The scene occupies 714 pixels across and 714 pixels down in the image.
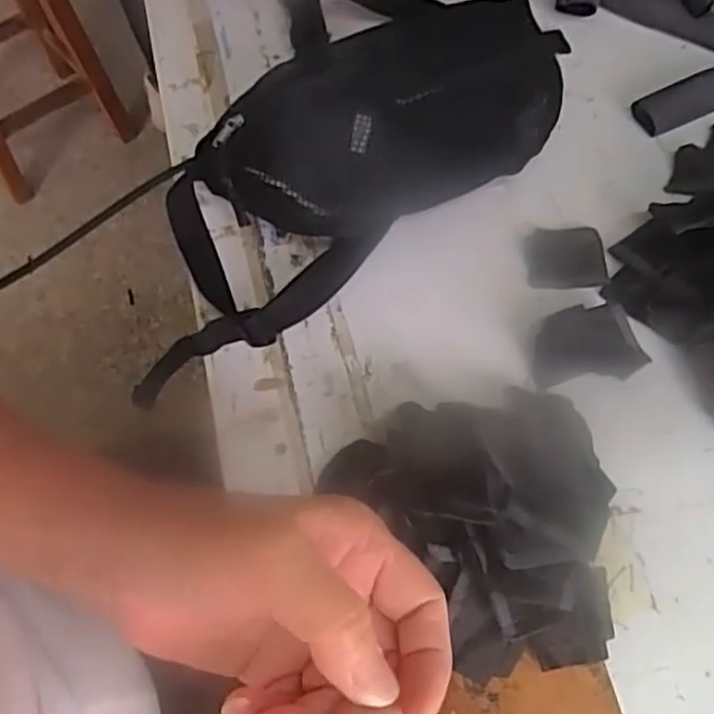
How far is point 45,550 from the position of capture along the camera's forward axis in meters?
0.221

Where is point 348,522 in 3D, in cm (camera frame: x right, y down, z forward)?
(-0.3, 5.3, 21.7)

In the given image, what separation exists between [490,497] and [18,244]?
138.5 centimetres

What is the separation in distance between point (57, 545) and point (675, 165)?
0.502 metres

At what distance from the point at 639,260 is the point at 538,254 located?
0.068 m

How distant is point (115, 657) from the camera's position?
1.157 ft

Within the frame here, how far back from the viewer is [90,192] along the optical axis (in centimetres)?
153.6

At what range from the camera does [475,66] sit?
0.506 m

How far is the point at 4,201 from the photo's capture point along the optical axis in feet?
4.916

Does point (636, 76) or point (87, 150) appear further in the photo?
point (87, 150)

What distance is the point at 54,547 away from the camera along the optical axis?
220mm

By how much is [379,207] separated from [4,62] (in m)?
1.597

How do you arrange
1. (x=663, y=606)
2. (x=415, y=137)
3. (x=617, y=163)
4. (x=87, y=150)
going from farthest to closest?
(x=87, y=150), (x=617, y=163), (x=415, y=137), (x=663, y=606)

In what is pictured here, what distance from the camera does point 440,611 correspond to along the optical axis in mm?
220

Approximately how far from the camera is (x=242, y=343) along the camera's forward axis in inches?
18.00

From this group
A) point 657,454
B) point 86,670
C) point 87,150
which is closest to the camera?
point 86,670

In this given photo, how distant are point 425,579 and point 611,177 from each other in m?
0.406

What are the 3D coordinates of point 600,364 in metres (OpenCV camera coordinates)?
(0.159, 0.005, 0.448)

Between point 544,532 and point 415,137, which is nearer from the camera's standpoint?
point 544,532

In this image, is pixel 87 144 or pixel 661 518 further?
pixel 87 144

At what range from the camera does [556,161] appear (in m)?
0.535

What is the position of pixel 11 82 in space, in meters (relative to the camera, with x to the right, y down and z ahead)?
(-0.837, -0.660, 1.739)

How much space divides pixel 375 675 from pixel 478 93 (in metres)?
0.420
